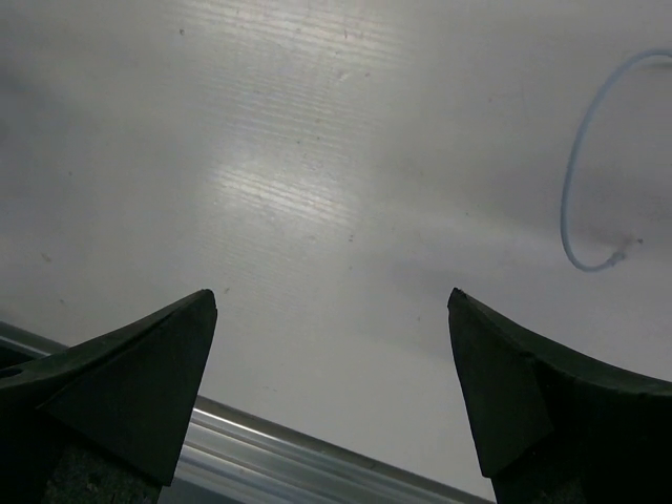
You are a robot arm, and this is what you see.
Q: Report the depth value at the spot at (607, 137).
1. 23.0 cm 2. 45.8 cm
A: 1
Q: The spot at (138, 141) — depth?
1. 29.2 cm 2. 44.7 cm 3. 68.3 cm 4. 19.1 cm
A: 1
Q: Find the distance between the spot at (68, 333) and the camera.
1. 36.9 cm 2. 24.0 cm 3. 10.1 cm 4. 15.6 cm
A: 1
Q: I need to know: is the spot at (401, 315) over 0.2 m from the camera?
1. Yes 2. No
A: 1
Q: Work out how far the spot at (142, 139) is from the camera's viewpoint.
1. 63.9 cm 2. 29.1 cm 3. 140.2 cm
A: 2
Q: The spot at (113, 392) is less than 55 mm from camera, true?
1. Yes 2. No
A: 2
